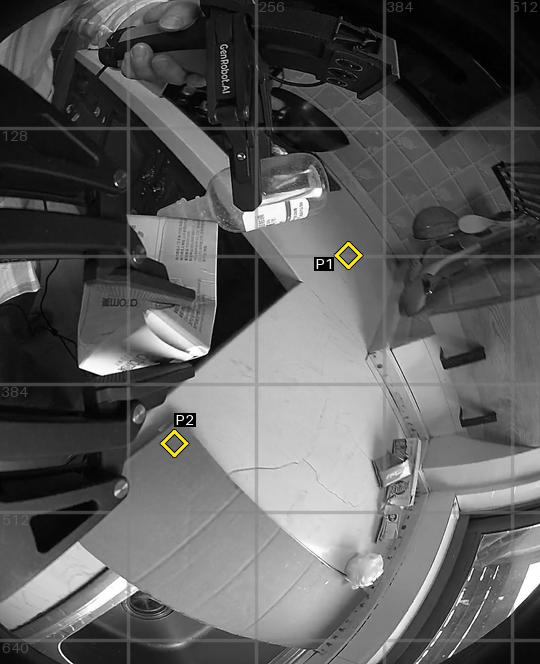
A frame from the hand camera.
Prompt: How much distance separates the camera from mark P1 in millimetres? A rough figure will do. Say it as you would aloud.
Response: five hundred twenty-eight millimetres

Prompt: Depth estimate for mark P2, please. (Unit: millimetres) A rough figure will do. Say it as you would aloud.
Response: two hundred eleven millimetres

